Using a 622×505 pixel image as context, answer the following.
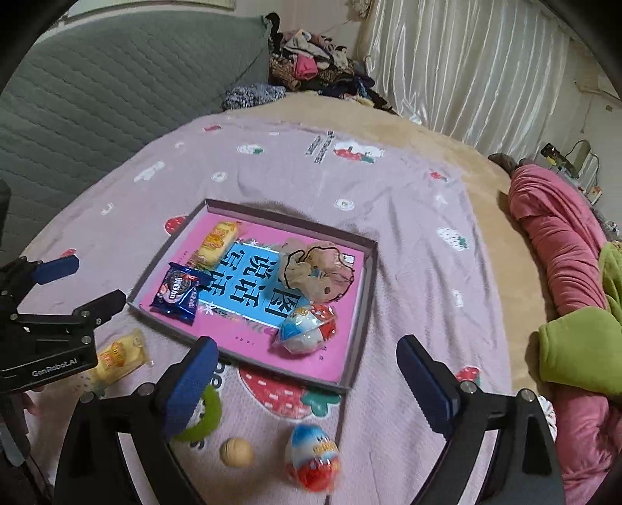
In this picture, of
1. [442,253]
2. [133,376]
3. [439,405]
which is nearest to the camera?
[439,405]

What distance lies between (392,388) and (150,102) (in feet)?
3.405

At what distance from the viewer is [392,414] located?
0.734 feet

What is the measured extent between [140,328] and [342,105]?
1341mm

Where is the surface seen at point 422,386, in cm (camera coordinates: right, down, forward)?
(4.6, 4.7, 8.1)

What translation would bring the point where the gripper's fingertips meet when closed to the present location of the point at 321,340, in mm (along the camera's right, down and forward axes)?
(12, 36, 114)

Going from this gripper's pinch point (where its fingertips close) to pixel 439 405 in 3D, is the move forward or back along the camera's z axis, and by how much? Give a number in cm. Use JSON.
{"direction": "back", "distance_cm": 6.3}

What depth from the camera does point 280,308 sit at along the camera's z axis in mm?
304

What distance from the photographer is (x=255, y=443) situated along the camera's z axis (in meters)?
0.194

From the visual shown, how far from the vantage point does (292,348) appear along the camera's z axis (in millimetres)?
242

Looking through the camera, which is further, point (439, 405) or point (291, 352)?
point (291, 352)

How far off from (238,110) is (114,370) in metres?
1.079

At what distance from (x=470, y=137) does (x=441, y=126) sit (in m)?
0.372

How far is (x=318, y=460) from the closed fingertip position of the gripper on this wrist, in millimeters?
124

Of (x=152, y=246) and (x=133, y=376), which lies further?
(x=152, y=246)

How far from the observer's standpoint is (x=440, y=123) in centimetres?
175.0

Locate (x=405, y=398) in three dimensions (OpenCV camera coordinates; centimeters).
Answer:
(11.3, 14.9, 23.6)

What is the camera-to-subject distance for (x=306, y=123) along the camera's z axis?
76.9cm

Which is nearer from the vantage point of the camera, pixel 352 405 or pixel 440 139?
pixel 352 405

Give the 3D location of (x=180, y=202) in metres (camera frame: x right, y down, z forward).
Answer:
(-0.251, -0.134, 0.405)

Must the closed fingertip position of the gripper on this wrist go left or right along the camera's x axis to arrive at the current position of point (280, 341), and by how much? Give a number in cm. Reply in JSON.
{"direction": "left", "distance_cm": 3.0}

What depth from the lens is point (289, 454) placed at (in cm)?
16.5

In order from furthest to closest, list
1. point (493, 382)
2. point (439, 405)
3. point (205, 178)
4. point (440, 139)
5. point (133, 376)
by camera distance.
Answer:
point (440, 139), point (205, 178), point (493, 382), point (133, 376), point (439, 405)

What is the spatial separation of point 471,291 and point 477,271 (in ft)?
0.211

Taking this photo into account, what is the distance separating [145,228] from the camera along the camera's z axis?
0.357 metres

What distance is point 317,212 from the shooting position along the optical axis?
16.24 inches

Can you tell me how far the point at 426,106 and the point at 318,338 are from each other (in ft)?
7.955
